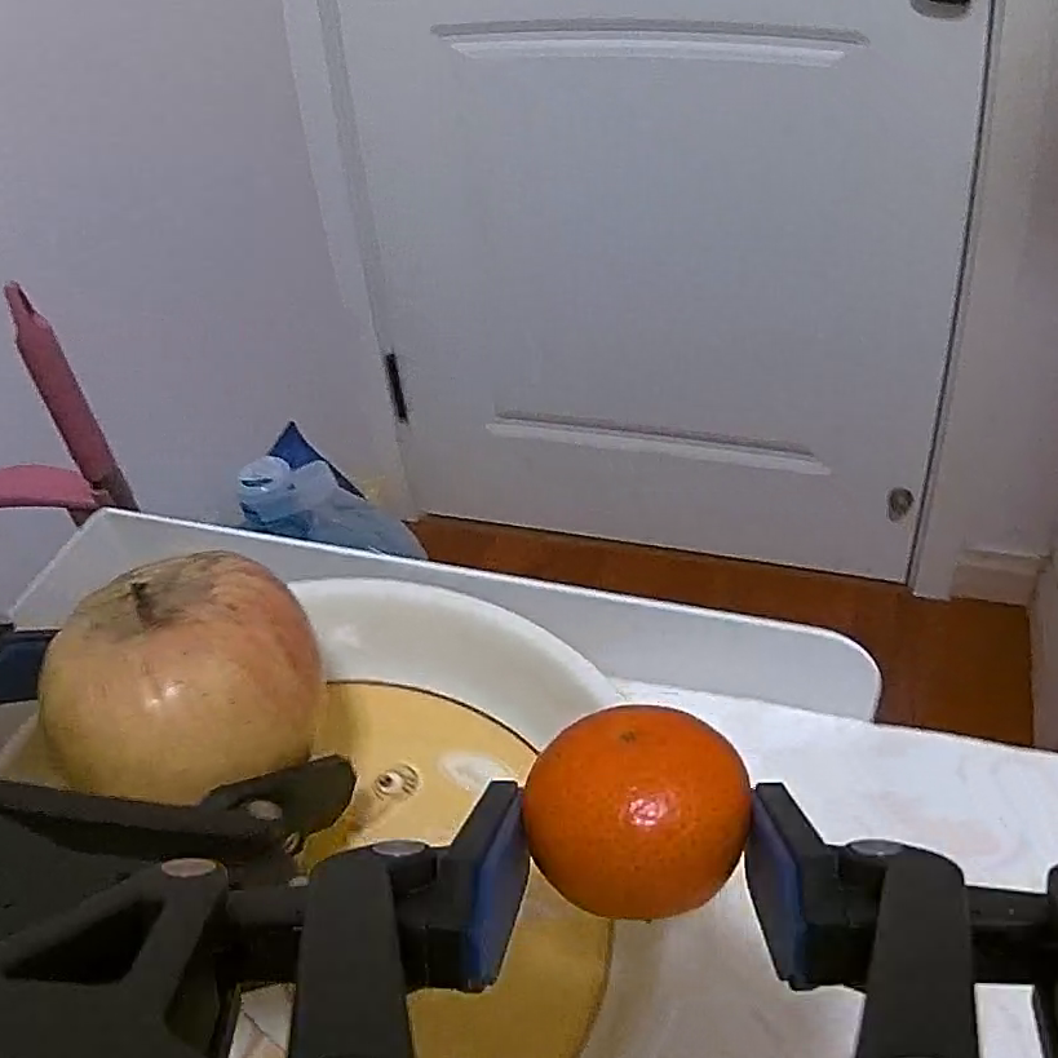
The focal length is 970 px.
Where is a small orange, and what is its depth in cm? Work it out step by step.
Position in the image: (641, 800)
Endpoints: (636, 705), (636, 917)
Span in the image = 917 - 705 = 212 px
Real span ≈ 3.0 cm
Depth = focal length * real span / span in the image = 970 * 3.0 / 212 = 13.7 cm
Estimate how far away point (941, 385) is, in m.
1.13
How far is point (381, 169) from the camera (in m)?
1.12
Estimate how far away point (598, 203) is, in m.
1.08
